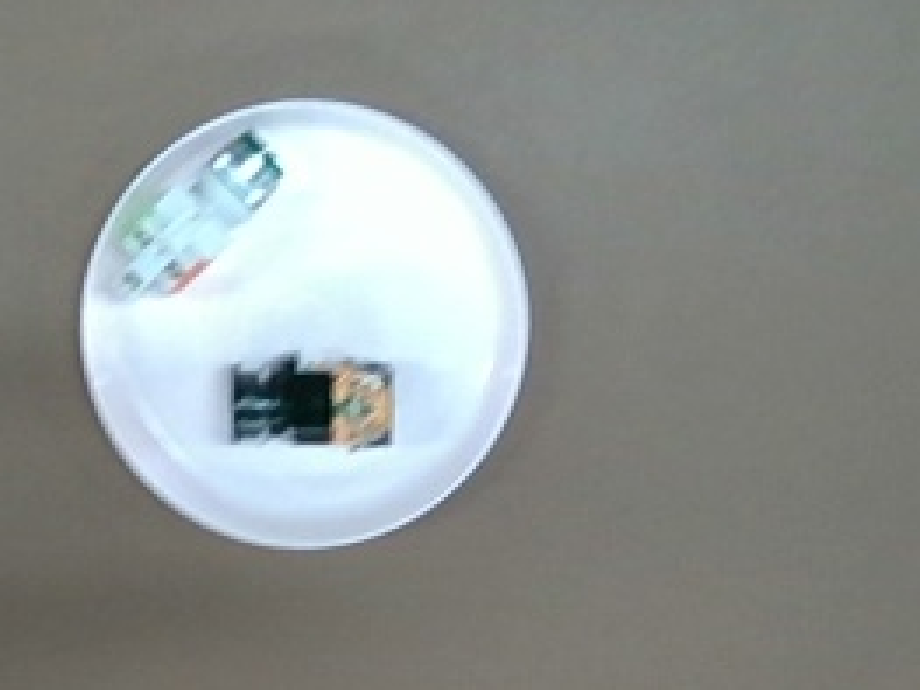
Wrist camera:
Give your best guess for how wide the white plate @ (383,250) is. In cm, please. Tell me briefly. The white plate @ (383,250) measures 18.5cm across.
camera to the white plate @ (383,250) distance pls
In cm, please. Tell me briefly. In this image, the depth of the white plate @ (383,250) is roughly 56.5cm.
